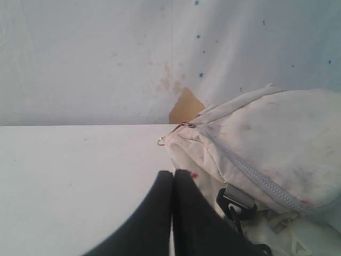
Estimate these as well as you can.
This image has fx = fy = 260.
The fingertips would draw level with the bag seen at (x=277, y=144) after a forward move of 244 mm.
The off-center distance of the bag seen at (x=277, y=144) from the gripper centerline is 156 mm right.
